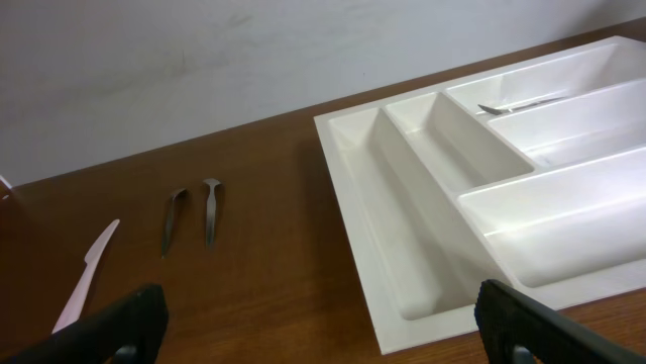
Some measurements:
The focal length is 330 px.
Question: Going sideways from the left border of the picture to the pale pink knife at [71, 313], would the path cross the metal utensil at [209, 181]'s horizontal position?
Answer: no

Question: Seen by the camera, which item is not farther right, the pale pink knife at [71, 313] or the metal utensil at [209, 181]?
Answer: the pale pink knife

